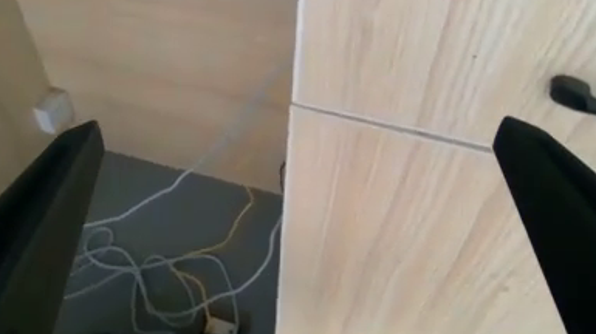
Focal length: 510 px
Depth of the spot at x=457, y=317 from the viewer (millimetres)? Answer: It's 564 millimetres away.
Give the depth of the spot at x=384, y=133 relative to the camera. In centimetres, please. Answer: Somewhere near 37.5 centimetres.
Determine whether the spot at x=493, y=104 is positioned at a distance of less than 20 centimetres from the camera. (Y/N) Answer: N
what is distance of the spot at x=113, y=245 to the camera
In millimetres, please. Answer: 1253 millimetres from the camera.
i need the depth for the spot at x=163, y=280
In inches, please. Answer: Approximately 47.2 inches.
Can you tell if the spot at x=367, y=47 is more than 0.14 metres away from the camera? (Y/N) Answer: Y
